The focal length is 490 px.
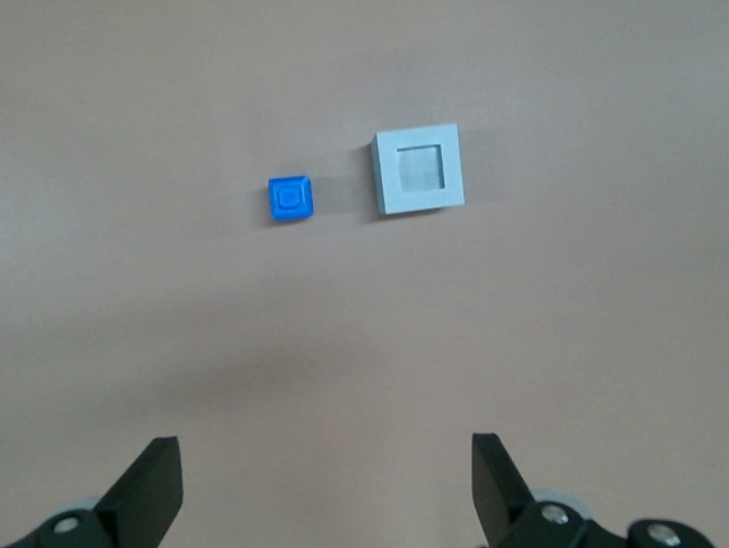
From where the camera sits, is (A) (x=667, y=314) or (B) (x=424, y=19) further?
(A) (x=667, y=314)

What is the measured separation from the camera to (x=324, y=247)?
0.628m

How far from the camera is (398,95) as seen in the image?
0.611 metres

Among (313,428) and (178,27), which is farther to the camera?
(313,428)

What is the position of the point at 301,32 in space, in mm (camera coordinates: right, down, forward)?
(-77, -296, 593)

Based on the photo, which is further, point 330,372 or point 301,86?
point 330,372

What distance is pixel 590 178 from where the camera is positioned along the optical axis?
0.642 meters

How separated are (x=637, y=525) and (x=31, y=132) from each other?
2.309ft

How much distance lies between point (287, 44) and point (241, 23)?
0.060 metres

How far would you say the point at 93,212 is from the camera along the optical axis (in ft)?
1.973

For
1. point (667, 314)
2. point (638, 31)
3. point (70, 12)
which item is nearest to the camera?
point (70, 12)

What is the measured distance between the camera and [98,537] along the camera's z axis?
0.102m

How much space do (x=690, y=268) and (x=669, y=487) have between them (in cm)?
31.6

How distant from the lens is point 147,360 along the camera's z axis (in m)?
0.629

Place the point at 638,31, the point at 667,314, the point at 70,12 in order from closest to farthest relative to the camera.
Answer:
1. the point at 70,12
2. the point at 638,31
3. the point at 667,314

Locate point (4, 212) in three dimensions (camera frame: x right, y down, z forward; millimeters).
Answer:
(-441, -75, 593)

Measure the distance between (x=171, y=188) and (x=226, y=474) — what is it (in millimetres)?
380

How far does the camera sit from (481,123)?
2.043 feet

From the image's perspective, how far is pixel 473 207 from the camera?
0.635m

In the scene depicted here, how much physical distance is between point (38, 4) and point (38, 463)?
569mm

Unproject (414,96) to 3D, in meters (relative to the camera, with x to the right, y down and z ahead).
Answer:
(0.062, -0.223, 0.612)

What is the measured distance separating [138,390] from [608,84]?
2.376ft

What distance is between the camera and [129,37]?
57.8 centimetres
